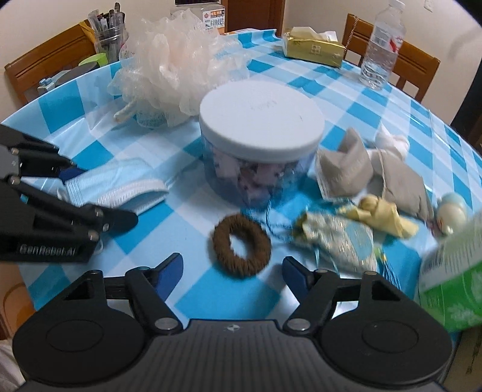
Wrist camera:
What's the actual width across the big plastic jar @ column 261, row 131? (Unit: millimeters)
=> Approx. 80 mm
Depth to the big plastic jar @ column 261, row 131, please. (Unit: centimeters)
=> Approx. 13.7 cm
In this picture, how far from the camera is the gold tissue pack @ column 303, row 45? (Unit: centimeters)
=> Approx. 36.2 cm
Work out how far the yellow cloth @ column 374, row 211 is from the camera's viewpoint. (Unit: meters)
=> Approx. 0.160 m
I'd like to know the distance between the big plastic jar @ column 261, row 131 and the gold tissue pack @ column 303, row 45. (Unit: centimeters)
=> Approx. 38.6 cm
